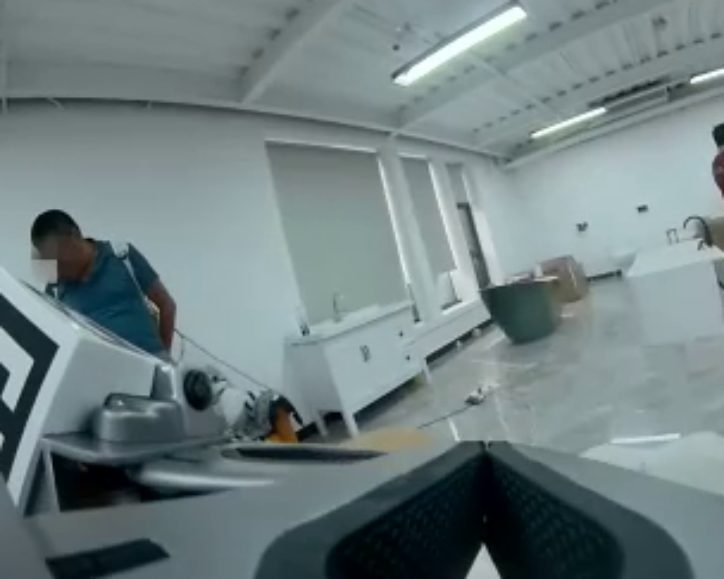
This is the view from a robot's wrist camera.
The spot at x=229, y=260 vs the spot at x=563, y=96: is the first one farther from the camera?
no

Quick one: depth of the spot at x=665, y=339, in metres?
1.98

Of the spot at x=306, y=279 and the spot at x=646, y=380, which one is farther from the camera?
spot at x=306, y=279

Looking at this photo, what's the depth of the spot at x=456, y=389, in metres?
2.89

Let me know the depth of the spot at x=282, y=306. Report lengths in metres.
3.05

